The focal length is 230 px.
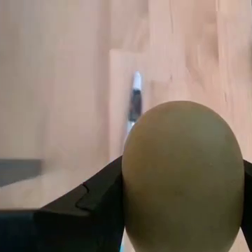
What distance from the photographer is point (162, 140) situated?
0.08 metres

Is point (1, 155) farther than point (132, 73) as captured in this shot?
No

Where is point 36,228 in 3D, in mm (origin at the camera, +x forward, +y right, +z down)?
(40, -15, 17)

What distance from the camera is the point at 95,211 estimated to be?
63mm

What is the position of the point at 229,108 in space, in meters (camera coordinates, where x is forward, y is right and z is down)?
(0.271, 0.131, -0.023)

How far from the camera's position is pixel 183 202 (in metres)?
0.07

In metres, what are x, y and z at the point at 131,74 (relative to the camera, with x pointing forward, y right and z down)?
(0.261, 0.007, -0.059)

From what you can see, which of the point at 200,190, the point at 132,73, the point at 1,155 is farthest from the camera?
the point at 132,73

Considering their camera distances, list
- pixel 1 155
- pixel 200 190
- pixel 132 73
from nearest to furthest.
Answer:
pixel 200 190 < pixel 1 155 < pixel 132 73

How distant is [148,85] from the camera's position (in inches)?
10.33

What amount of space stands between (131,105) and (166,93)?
0.04m

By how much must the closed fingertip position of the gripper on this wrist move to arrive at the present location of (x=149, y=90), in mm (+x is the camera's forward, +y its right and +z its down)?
(155, 1, -61)

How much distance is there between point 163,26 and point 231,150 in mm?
237

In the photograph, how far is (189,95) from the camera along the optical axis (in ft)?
0.87

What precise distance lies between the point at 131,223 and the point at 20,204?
188 mm

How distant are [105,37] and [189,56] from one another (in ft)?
0.34

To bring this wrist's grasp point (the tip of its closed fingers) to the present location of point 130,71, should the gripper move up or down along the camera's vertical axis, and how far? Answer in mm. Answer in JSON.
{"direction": "up", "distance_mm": 83}

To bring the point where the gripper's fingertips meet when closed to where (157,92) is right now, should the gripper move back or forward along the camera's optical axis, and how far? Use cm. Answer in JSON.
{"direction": "forward", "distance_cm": 15.6}

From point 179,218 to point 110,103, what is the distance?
0.636ft

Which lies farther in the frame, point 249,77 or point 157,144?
point 249,77

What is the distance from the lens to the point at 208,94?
270 millimetres

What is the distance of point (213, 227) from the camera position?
0.07 meters

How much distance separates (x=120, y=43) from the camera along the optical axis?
26.5 centimetres

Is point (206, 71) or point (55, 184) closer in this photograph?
point (55, 184)

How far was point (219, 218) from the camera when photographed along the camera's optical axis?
72mm

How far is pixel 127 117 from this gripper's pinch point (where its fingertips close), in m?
0.15
